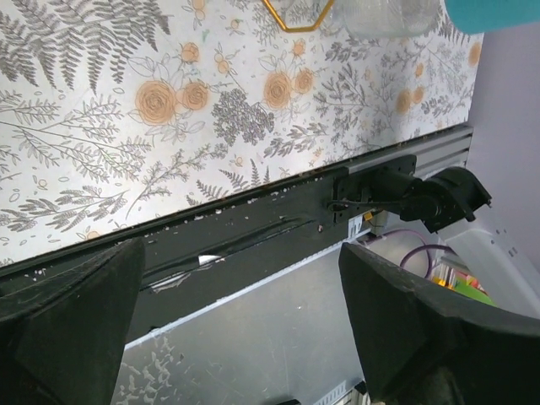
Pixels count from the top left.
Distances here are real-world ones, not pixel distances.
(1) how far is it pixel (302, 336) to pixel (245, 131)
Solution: 36.3 centimetres
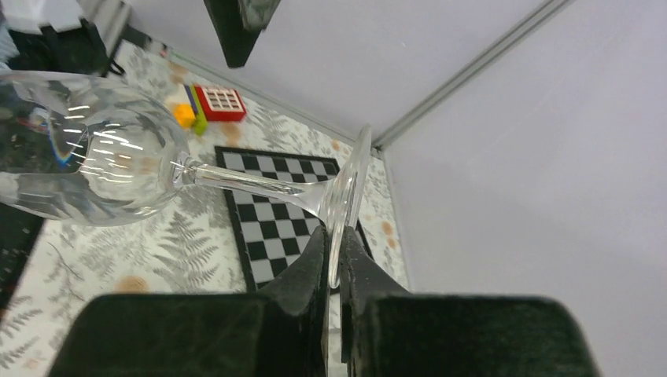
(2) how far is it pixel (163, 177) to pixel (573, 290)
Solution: 67.0 centimetres
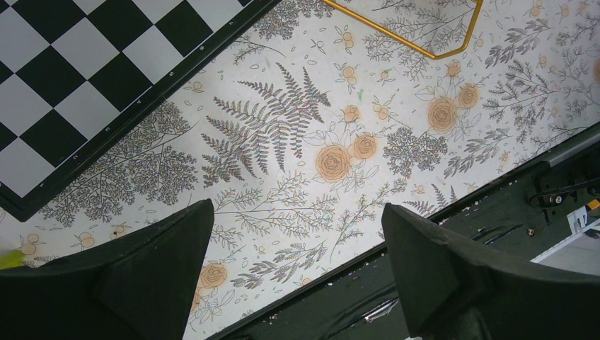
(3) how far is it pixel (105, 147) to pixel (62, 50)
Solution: 8.3 centimetres
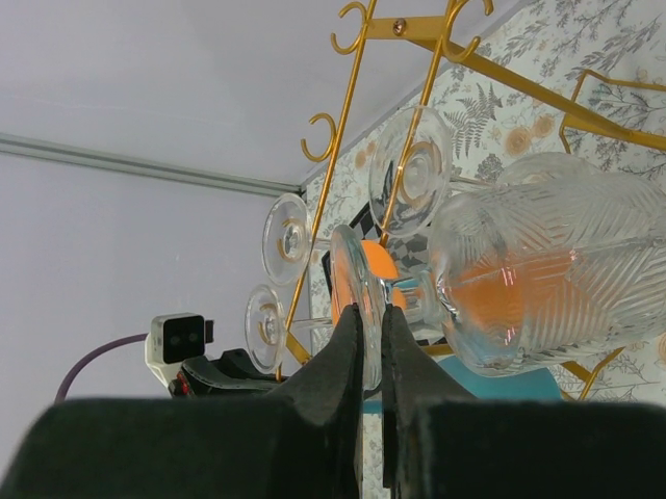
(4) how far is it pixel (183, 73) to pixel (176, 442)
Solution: 79.5 centimetres
